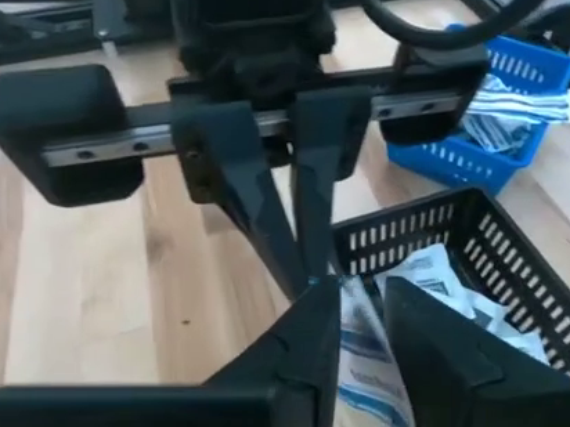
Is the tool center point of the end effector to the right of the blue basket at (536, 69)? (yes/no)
No
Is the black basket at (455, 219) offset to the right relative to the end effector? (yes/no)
Yes
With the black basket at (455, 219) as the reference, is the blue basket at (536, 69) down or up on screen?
Up
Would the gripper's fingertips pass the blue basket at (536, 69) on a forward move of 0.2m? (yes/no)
No
